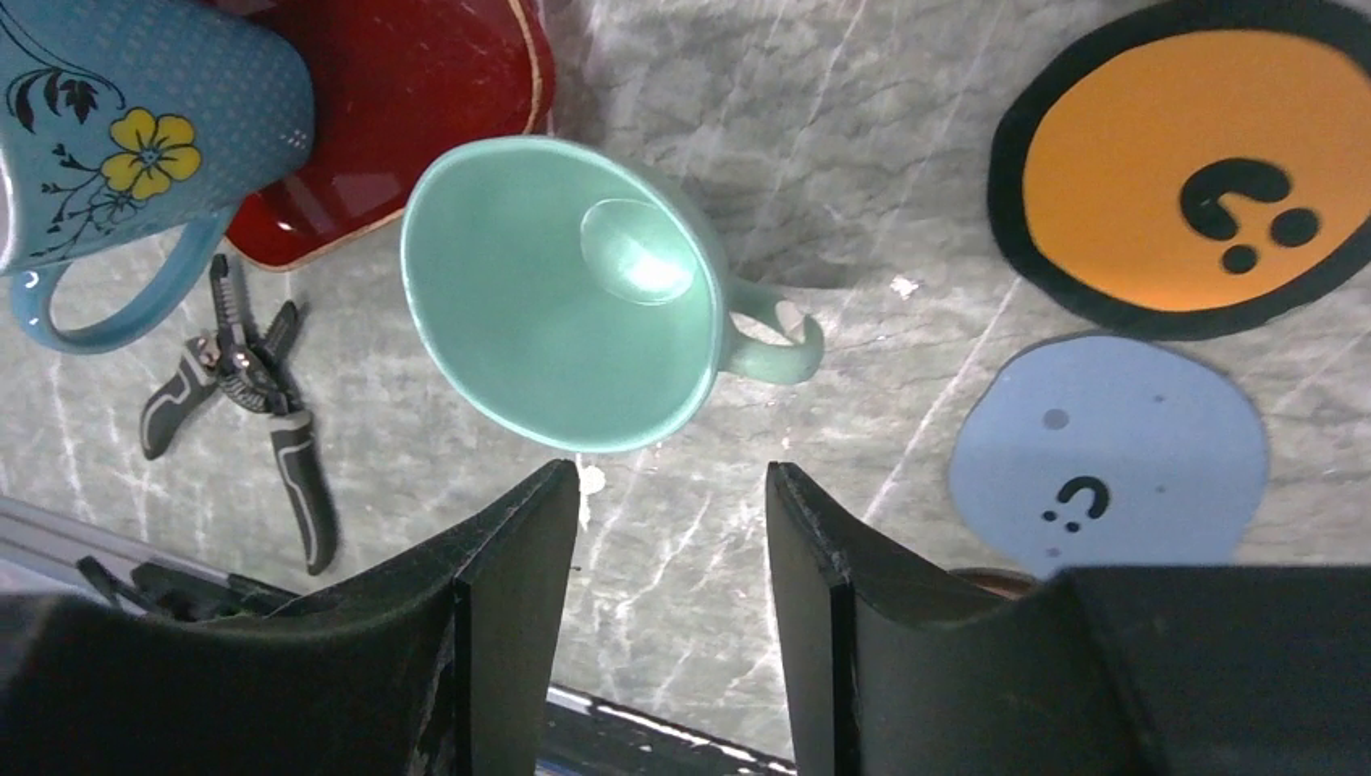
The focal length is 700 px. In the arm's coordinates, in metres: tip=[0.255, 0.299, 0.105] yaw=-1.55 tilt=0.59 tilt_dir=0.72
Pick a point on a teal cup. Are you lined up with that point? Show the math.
Teal cup: pixel (558, 299)
Spot straight below the gripper: (780, 348)
Gap right in the picture: about -0.073 m
Gap up in the picture: about 0.009 m
Picture right, in the arm's axes = (cos(yaw), sin(yaw)) = (cos(-1.55), sin(-1.55)) = (0.021, -1.000)
Picture up, in the arm's axes = (-sin(yaw), cos(yaw)) = (1.000, 0.021)
Move = gap right * picture right + gap up * picture up = -0.073 * (0.021, -1.000) + 0.009 * (1.000, 0.021) = (0.007, 0.073) m
Goal = tip + move = (0.255, 0.299) + (0.007, 0.073) = (0.262, 0.372) m
Length of the move = sqrt(0.007^2 + 0.073^2) = 0.073 m
Lined up (within 0.02 m)? 0.073 >= 0.02, so no
